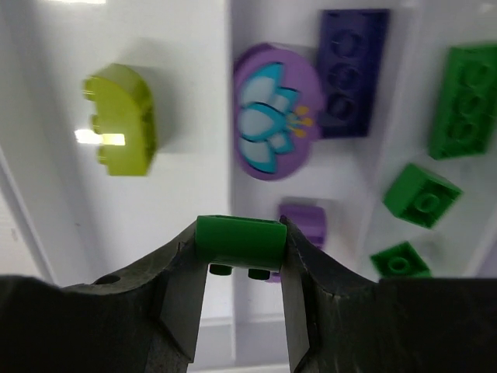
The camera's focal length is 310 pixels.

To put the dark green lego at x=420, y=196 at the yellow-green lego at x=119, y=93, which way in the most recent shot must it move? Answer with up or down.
up
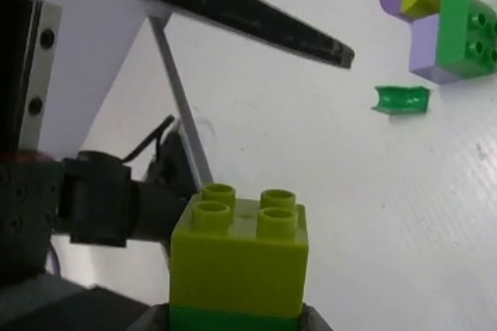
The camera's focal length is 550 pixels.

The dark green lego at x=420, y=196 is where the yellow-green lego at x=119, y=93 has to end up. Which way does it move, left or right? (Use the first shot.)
right
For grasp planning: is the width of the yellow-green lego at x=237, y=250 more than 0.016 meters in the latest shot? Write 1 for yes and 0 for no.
1
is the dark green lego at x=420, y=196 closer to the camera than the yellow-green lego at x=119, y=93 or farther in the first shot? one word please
farther
